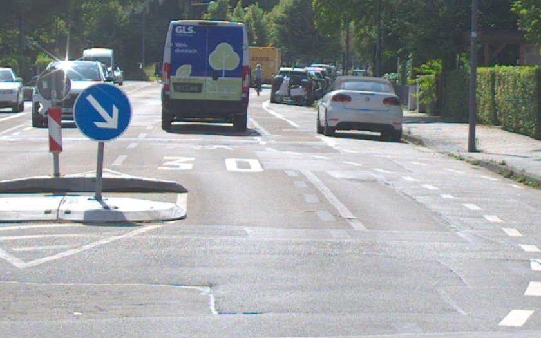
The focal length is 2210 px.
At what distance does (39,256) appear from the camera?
17138mm

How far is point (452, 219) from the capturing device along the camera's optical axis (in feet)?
74.3

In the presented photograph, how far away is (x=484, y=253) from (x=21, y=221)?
481cm

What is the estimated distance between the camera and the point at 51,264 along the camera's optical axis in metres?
16.5

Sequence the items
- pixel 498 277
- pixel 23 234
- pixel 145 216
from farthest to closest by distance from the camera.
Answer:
pixel 145 216, pixel 23 234, pixel 498 277

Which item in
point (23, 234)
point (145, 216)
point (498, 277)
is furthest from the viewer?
point (145, 216)

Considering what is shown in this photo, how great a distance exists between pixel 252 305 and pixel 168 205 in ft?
25.5

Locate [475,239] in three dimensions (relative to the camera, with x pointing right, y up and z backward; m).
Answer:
(1.81, -0.62, -19.53)

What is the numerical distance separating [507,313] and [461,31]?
5152 cm

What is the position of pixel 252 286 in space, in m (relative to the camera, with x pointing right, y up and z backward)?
(-0.12, -0.81, -15.29)

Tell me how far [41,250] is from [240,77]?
3314cm

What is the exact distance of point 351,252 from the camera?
1801 centimetres

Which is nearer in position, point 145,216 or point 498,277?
point 498,277

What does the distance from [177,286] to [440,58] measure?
6445 cm

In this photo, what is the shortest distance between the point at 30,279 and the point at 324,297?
2.32 metres

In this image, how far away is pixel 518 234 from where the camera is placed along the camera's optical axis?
20656mm

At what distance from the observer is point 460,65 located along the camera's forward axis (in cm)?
7105

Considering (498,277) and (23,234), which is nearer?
(498,277)

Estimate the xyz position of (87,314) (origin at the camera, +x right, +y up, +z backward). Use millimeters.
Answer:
(-1119, -883, -13509)

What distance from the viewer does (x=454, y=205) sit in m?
24.4

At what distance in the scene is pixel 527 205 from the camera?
25.0m

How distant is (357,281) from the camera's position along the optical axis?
616 inches
